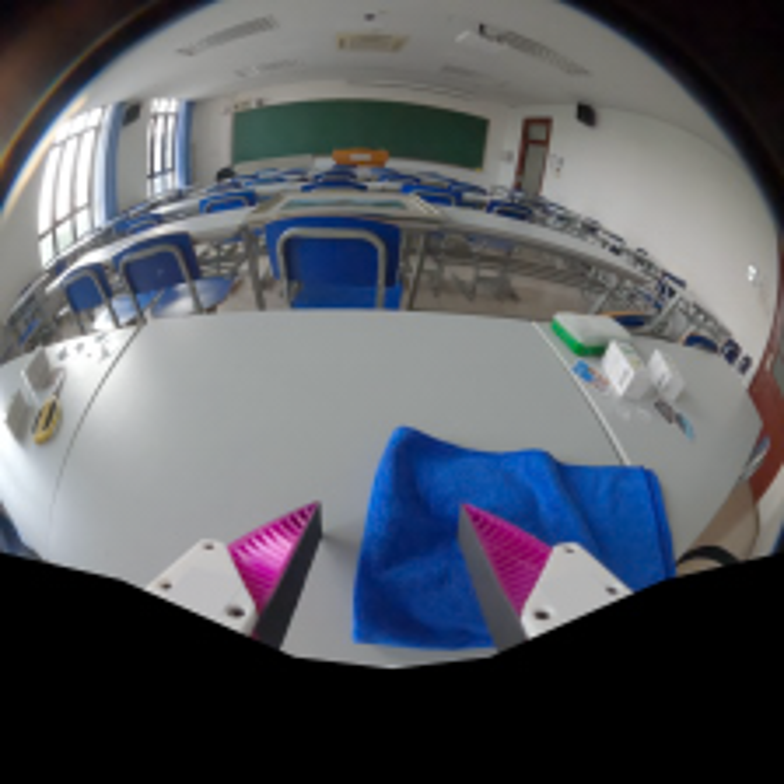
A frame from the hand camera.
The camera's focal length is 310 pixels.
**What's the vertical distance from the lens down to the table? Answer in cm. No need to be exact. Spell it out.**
Twenty centimetres

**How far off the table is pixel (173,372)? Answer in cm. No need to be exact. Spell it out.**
Zero centimetres

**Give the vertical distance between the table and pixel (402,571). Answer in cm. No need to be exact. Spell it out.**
Two centimetres

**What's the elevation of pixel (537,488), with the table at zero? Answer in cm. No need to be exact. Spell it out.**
Two centimetres

